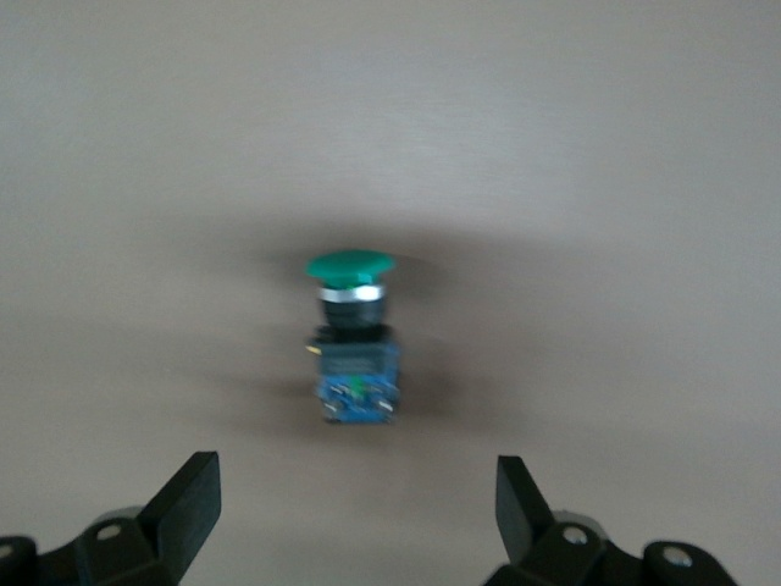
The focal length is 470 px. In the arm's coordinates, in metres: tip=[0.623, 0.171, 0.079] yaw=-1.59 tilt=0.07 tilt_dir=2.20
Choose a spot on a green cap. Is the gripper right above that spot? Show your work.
Green cap: pixel (345, 269)
Going straight down, the gripper lands at: (375, 407)
Gap right in the picture ≈ -0.012 m
Gap up in the picture ≈ 0.064 m
Picture right, in the arm's axes = (cos(yaw), sin(yaw)) = (cos(-1.59), sin(-1.59)) = (-0.019, -1.000)
Picture up, in the arm's axes = (-sin(yaw), cos(yaw)) = (1.000, -0.019)
Move = gap right · picture right + gap up · picture up = -0.012 · (-0.019, -1.000) + 0.064 · (1.000, -0.019) = (0.064, 0.011) m
Goal = tip + move = (0.623, 0.171) + (0.064, 0.011) = (0.687, 0.182) m
Distance to move = √(0.064² + 0.011²) = 0.065 m
Lined up (within 0.02 m)? 0.065 ≥ 0.02, so no
